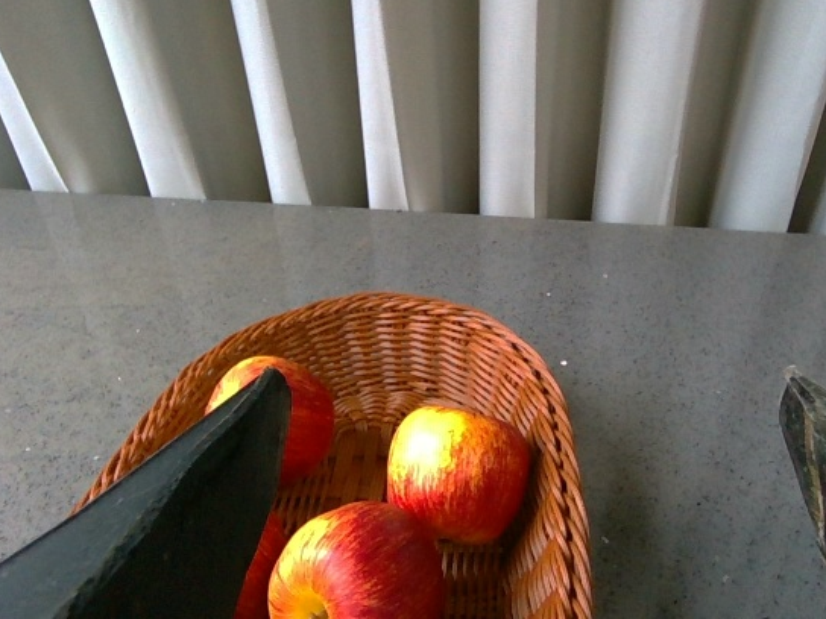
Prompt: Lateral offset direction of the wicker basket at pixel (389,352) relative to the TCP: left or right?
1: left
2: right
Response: 1

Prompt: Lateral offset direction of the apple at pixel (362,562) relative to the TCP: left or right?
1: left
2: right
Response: 1

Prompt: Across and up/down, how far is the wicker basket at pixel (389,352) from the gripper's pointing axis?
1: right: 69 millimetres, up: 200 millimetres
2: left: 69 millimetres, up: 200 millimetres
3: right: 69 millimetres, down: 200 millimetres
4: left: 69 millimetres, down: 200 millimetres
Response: 4

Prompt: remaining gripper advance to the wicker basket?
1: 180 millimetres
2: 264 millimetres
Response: 2

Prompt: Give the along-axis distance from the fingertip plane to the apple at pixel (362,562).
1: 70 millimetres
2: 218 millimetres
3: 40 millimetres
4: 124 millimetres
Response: 1

